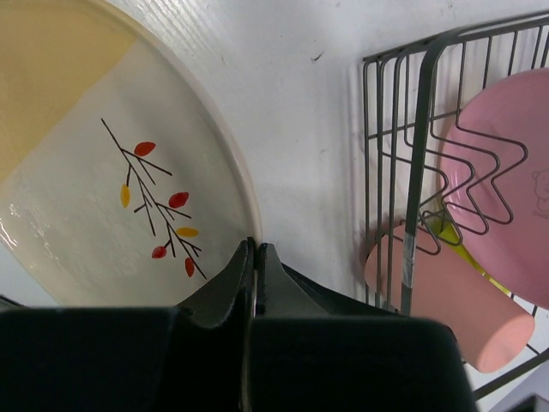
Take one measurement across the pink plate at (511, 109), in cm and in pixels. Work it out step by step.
Actual size ≈ 17.9 cm
Opposite edges: (494, 85), (494, 277)
Apparent size = 277 - 85 = 192 px
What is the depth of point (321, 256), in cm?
36.1
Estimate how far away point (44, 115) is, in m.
0.19
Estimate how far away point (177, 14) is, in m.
0.22
